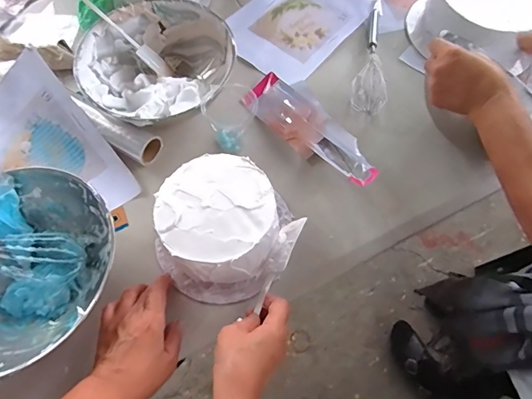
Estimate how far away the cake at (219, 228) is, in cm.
53.4
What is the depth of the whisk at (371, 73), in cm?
72.4
